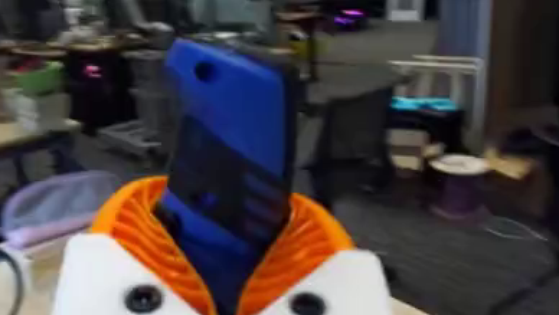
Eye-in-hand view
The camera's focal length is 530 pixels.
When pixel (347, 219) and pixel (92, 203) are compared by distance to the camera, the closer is pixel (92, 203).
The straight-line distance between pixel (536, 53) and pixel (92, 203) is 3.31 m.
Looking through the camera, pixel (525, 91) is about 3.66 m away.
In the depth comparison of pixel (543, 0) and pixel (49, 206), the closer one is pixel (49, 206).
